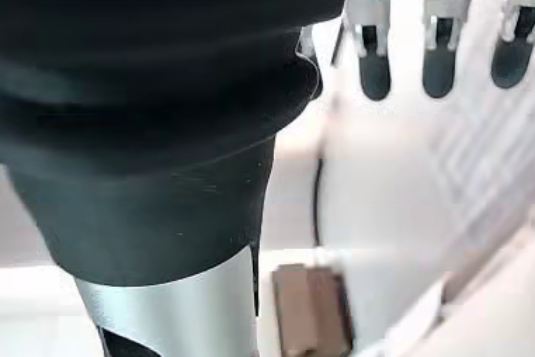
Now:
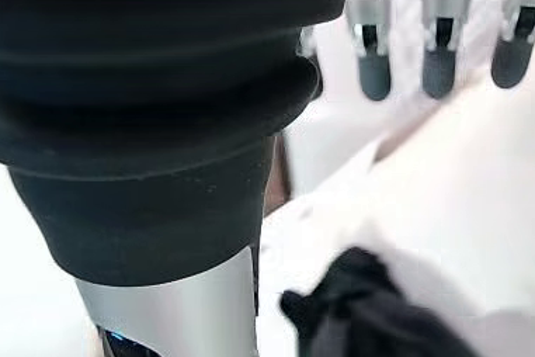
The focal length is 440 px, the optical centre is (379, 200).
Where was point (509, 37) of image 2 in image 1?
on the gripper
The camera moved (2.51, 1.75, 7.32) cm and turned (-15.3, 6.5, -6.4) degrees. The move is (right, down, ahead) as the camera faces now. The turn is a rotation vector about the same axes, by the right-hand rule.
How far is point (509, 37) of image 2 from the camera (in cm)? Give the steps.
Same point in image 1: it moves with the camera, so can't triangulate
Depth ≈ 15.6 cm
